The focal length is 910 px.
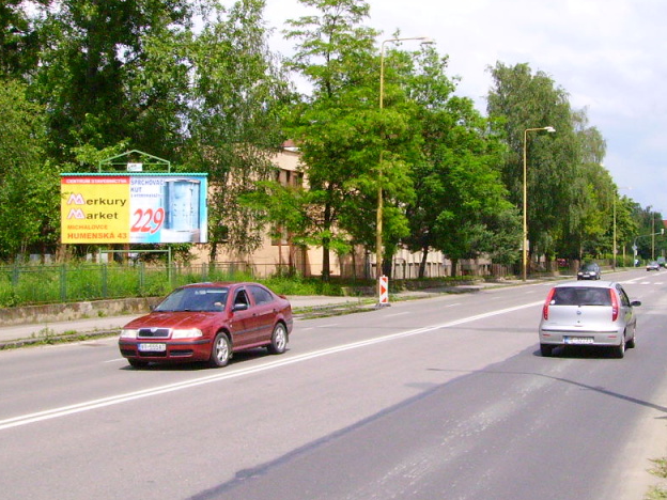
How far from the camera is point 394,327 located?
2429 cm

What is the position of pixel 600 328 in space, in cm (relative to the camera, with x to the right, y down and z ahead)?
(478, 141, 1622)

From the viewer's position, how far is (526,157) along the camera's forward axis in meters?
63.8

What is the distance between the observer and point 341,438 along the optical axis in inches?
357

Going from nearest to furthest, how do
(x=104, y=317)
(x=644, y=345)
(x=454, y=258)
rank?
(x=644, y=345) < (x=104, y=317) < (x=454, y=258)

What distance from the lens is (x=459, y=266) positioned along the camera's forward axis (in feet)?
243

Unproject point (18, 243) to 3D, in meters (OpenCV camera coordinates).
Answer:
(-11.75, -0.28, 34.87)

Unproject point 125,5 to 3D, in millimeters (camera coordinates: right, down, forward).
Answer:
(-9054, -10661, 39909)

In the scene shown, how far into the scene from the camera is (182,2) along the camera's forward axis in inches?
1598

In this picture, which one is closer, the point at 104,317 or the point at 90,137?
the point at 104,317

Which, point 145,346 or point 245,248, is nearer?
point 145,346

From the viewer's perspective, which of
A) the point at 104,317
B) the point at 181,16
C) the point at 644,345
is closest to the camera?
the point at 644,345

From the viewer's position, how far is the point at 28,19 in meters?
41.7

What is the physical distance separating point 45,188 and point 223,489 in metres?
27.6

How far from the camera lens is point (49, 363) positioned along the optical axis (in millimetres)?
17014

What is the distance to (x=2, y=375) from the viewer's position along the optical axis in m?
15.2

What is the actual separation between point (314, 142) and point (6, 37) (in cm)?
1479

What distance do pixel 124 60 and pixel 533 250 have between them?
41.8 meters

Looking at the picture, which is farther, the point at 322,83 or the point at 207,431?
the point at 322,83

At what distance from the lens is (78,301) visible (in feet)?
90.5

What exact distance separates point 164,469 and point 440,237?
46.1 m

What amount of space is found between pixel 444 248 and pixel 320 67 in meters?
16.1

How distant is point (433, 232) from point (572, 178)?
17.5 meters
